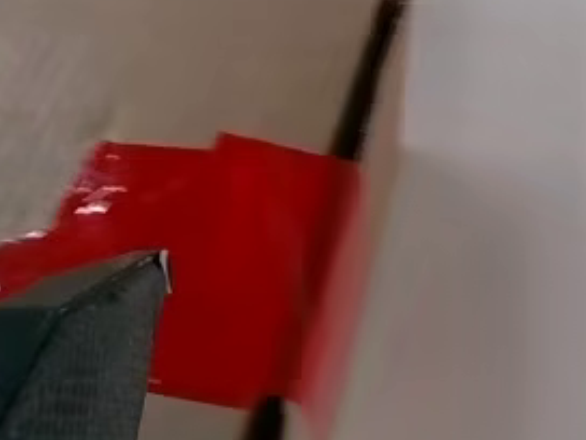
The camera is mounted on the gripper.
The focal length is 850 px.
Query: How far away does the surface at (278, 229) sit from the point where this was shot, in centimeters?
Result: 14.3
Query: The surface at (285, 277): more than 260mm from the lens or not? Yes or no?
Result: no
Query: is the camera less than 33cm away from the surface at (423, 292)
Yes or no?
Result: yes
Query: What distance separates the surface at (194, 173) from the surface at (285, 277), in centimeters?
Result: 2.8
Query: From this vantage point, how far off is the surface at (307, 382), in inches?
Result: 5.4
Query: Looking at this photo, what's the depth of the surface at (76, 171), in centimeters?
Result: 15.9
